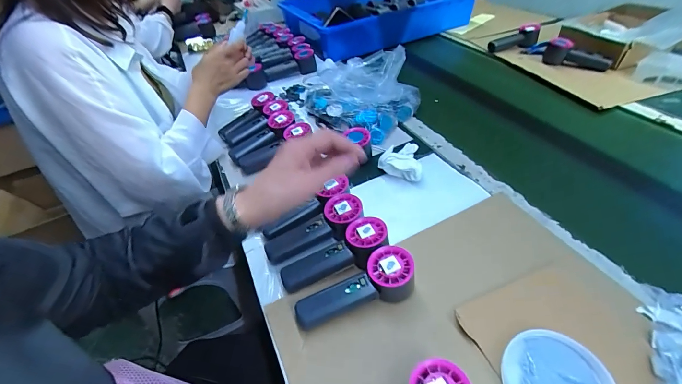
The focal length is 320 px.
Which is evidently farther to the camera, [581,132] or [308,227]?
[581,132]

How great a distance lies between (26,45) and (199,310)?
980mm

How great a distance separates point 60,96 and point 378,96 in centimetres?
54.8

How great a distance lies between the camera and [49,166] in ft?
1.862

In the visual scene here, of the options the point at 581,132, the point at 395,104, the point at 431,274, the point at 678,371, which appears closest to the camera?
the point at 678,371

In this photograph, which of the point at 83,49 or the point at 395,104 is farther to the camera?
the point at 395,104

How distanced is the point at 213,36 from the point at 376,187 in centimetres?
110.8

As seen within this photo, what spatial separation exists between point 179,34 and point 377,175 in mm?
1182

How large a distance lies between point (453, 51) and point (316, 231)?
0.823 m

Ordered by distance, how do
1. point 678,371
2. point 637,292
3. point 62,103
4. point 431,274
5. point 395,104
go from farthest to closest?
1. point 395,104
2. point 431,274
3. point 62,103
4. point 637,292
5. point 678,371

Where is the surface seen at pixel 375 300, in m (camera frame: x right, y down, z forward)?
(0.043, 0.137, 0.397)

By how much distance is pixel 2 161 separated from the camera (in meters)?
1.437

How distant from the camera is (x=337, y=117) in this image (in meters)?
0.706

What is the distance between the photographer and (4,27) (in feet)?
1.552

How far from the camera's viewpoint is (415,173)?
542 millimetres

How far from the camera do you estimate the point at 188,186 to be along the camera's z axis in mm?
572

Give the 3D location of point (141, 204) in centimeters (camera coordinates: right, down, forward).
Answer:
(-37.6, 2.4, 59.5)

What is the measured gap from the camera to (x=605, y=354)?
1.115 ft

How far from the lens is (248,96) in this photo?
910 mm

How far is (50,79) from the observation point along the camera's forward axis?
1.494 feet

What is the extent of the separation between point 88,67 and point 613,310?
78.0cm

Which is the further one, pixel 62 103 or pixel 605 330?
pixel 62 103

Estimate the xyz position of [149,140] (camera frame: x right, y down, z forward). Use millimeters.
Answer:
(-332, -89, 547)
